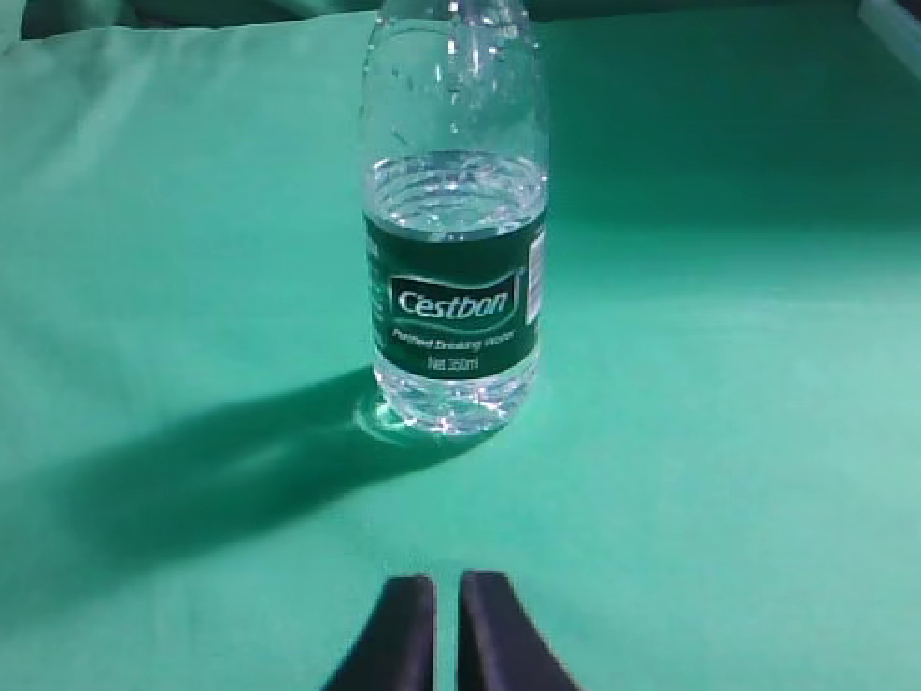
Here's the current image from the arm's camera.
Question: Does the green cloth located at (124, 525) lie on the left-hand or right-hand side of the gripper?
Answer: Hmm, left.

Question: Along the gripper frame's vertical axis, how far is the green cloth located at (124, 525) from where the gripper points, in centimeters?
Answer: Move the gripper 6.7 cm down.

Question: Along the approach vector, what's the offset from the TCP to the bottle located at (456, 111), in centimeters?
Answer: I'd say 16.4 cm.

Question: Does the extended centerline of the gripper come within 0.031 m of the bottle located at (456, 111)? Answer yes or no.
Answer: no

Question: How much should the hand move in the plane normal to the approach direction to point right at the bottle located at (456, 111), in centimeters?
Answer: The gripper should go 0.2 cm right and 6.1 cm up.

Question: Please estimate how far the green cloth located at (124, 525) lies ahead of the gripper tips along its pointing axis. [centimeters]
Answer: Around 16.2 cm forward.

